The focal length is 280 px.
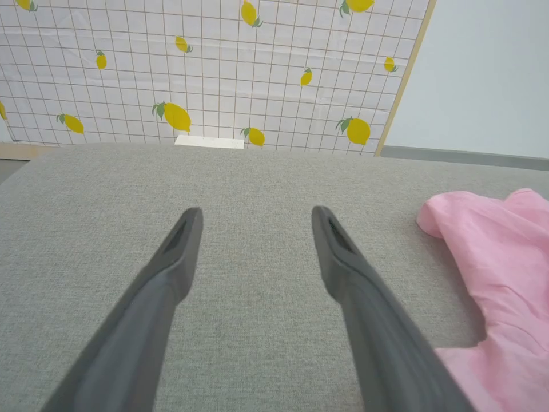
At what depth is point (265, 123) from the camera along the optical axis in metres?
0.864

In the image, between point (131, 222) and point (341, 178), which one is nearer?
point (131, 222)

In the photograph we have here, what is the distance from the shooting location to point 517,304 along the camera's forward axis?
21.7 cm

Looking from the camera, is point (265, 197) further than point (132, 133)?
No

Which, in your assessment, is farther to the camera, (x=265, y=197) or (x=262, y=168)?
(x=262, y=168)

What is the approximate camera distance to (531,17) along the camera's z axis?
91.1cm

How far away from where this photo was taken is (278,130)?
88.2 centimetres

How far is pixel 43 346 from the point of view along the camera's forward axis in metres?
0.166

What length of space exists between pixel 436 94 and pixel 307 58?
56.2 centimetres

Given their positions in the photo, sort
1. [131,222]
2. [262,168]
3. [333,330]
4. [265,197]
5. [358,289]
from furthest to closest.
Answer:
[262,168], [265,197], [131,222], [333,330], [358,289]

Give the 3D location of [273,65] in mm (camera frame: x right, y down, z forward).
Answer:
(-4, -386, 763)

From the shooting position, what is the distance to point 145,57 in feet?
2.345

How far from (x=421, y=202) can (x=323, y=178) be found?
0.114m

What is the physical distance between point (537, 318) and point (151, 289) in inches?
10.88

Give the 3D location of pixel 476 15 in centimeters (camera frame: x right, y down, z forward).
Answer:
(62.9, -59.3, 89.6)

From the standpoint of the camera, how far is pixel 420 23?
0.733m

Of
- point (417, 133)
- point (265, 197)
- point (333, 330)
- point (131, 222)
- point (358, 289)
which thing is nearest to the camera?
point (358, 289)

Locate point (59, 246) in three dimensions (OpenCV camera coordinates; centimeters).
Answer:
(-18.9, 3.6, 22.8)

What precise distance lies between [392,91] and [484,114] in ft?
1.712

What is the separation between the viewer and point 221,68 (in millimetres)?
755

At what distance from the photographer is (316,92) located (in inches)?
32.31

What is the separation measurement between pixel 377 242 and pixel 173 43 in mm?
724

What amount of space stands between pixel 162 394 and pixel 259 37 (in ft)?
2.567
